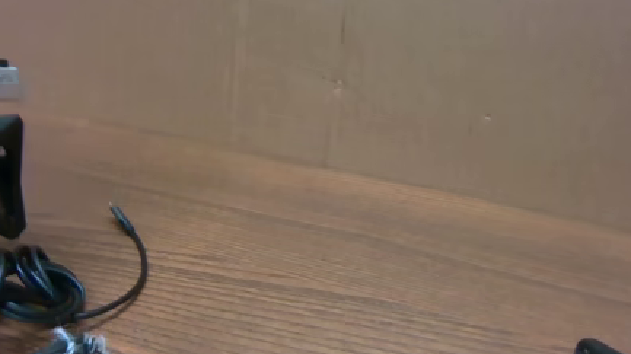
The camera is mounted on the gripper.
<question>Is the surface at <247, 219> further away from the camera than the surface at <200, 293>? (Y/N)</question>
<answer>Y</answer>
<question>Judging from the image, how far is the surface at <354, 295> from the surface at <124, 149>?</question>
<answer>40.9 cm</answer>
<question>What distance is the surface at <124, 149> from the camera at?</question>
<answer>65.6 cm</answer>
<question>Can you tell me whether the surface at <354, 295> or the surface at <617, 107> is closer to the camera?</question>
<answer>The surface at <354, 295></answer>
